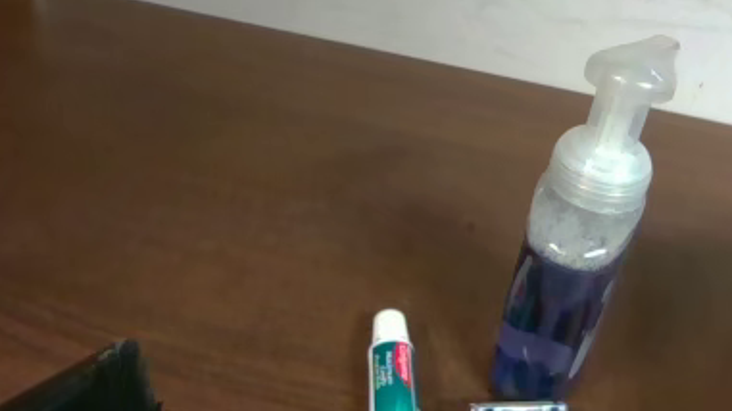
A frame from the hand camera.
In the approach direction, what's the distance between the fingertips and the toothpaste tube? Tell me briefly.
About 13.3 centimetres, forward only.
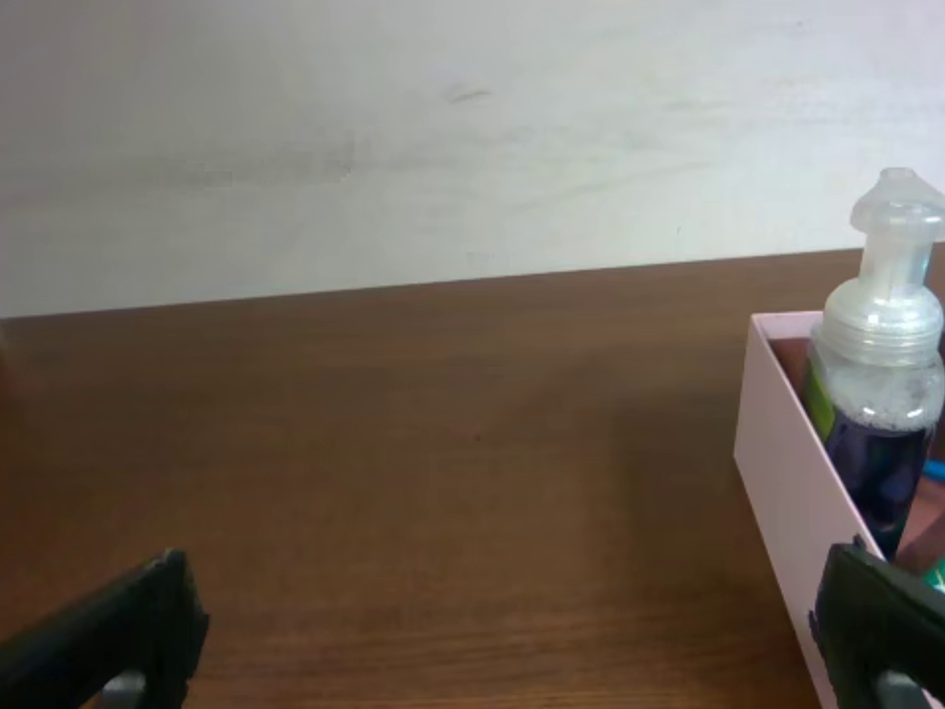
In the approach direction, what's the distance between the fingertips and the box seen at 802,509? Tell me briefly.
About 13.6 centimetres, forward only.
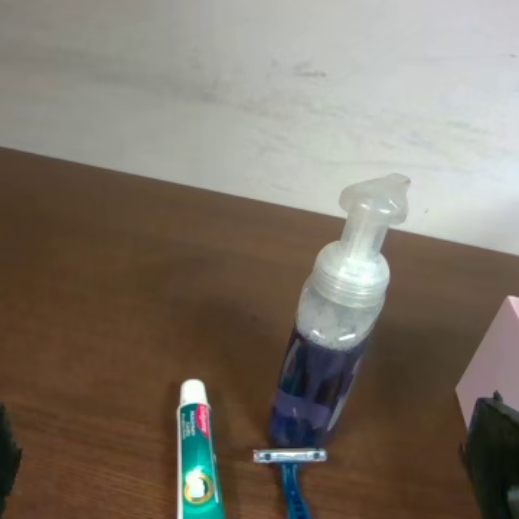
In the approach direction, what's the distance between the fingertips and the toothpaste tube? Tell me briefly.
About 11.0 centimetres, forward only.
